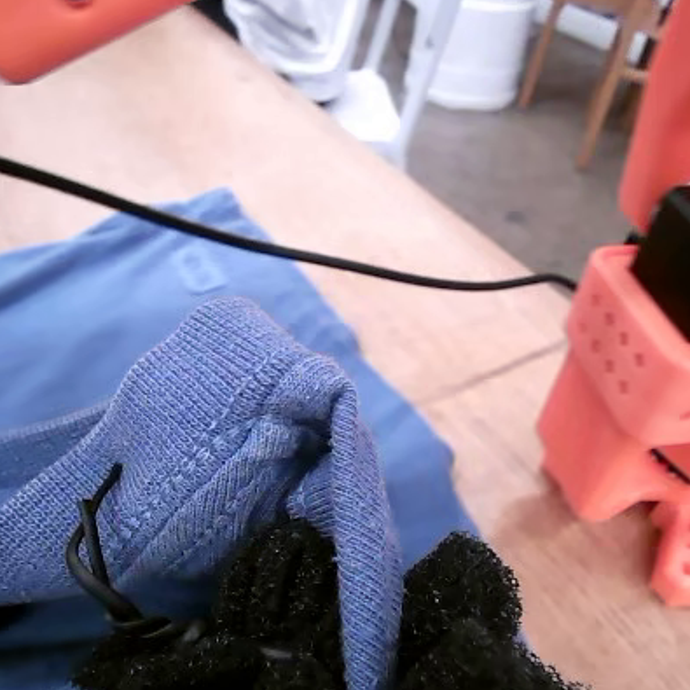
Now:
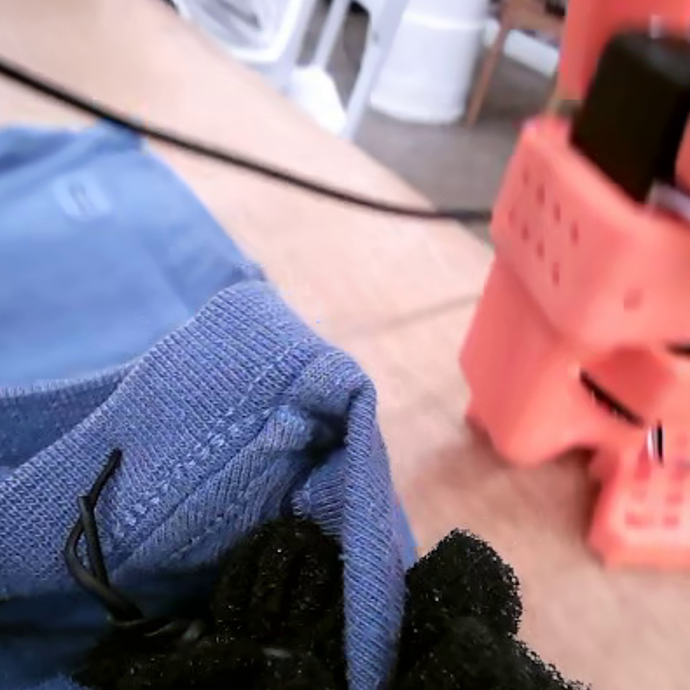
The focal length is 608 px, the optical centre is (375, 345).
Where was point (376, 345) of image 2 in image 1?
[458, 400]
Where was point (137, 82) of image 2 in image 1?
[223, 139]
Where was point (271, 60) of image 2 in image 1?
[327, 70]
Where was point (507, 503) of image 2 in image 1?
[580, 549]
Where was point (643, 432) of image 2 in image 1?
out of view
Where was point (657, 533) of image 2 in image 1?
out of view
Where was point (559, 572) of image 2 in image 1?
[626, 611]
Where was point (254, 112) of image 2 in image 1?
[329, 162]
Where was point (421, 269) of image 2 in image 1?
[493, 320]
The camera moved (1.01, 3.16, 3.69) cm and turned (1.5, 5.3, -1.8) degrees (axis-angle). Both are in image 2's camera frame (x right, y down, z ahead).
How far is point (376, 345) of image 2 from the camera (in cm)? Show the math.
Same point in image 1: (458, 400)
Lens distortion: small
Without the rotation = (458, 400) rotated by (-1.5, -5.3, 1.8) degrees = (399, 417)
Shift in y = 417 - 345 = 72 px
Pixels from centre = 417 - 345 = 72 px
Depth = (focal length × move down - pixels from centre × move ahead) / shift = (608 × 3.16 - 72 × 3.69) / 72 = (1921.28 - 265.68) / 72 = 1655.6 / 72 = 23.0 cm
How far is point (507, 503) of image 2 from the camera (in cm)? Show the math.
Same point in image 1: (580, 549)
Lens distortion: small
Without the rotation = (580, 549) rotated by (-1.5, -5.3, 1.8) degrees = (514, 567)
Shift in y = 567 - 503 = 64 px
Pixels from centre = 567 - 345 = 222 px
Depth = (focal length × move down - pixels from centre × move ahead) / shift = (608 × 3.16 - 222 × 3.69) / 64 = (1921.28 - 819.18) / 64 = 1102.1 / 64 = 17.2 cm
